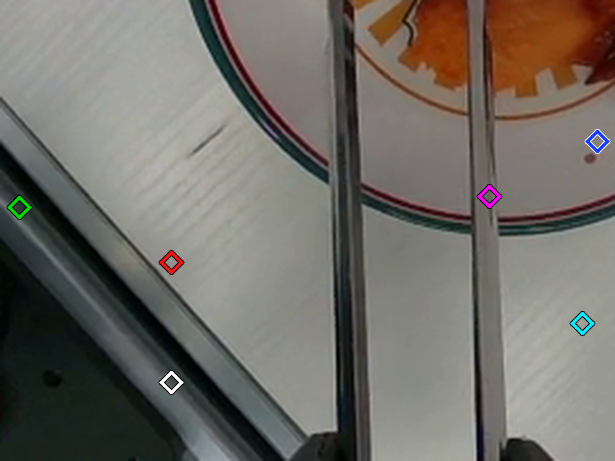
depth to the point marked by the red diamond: 310 mm
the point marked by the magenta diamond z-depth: 276 mm
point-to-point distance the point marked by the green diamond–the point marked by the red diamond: 54 mm
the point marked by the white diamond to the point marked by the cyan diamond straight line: 141 mm
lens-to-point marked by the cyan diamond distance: 291 mm
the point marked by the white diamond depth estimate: 309 mm
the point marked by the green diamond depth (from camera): 317 mm
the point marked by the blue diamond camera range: 283 mm
